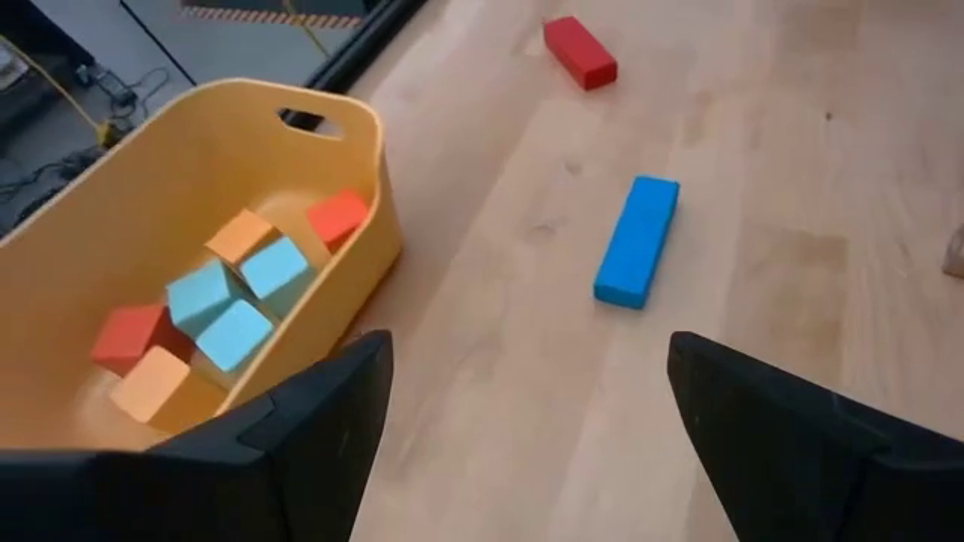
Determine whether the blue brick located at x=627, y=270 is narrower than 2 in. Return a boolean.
true

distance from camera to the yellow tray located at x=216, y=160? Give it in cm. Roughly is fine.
~29 cm

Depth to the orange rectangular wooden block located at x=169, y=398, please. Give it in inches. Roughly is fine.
~8 in

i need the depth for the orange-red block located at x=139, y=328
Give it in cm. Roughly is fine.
~24 cm

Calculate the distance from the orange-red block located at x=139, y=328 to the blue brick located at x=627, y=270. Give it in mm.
~242 mm

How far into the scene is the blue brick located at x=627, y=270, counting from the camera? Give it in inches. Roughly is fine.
~9 in

